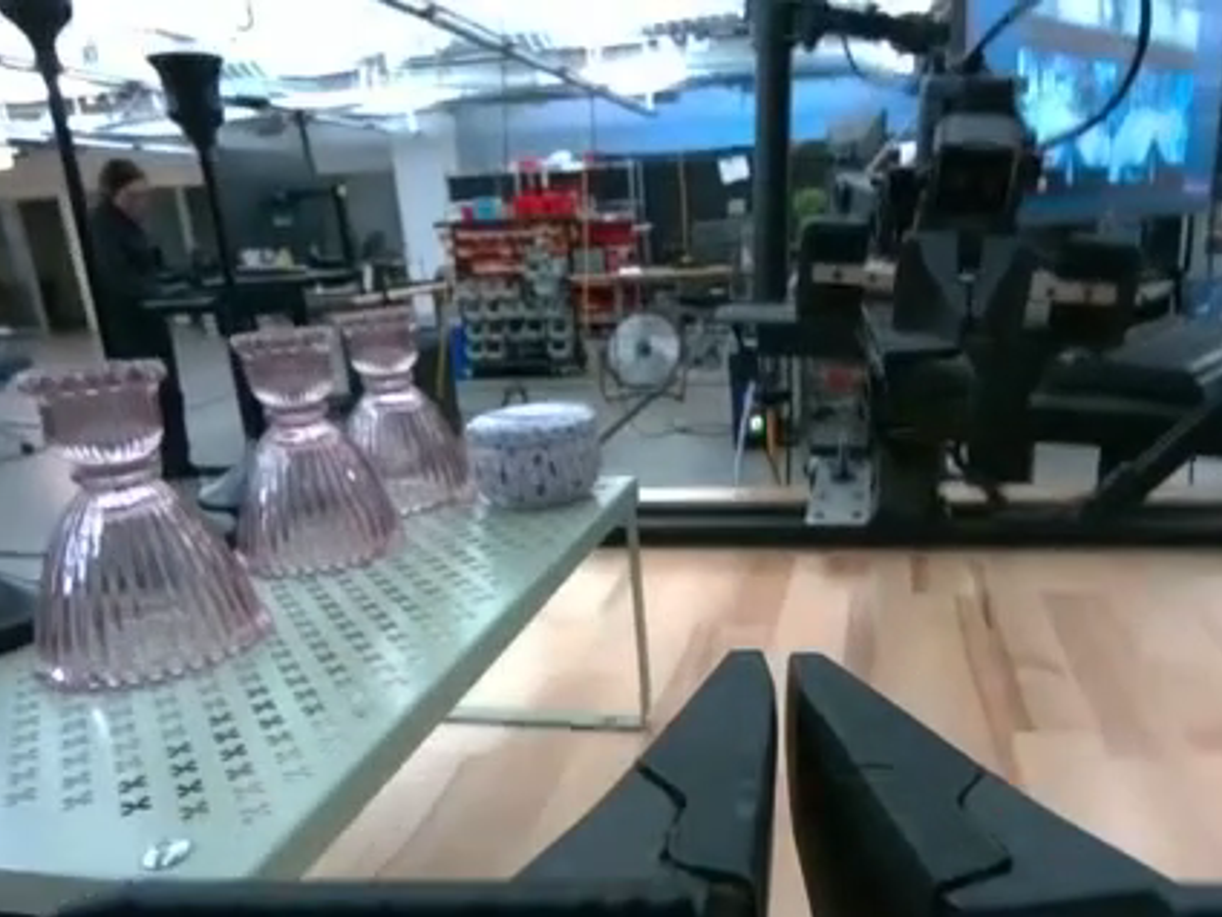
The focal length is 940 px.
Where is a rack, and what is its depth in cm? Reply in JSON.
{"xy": [341, 650], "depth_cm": 30.1}
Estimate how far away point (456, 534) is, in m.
0.413
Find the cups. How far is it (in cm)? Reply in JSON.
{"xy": [131, 549], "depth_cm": 28.6}
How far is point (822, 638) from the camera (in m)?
0.622
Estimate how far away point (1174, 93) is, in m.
1.216
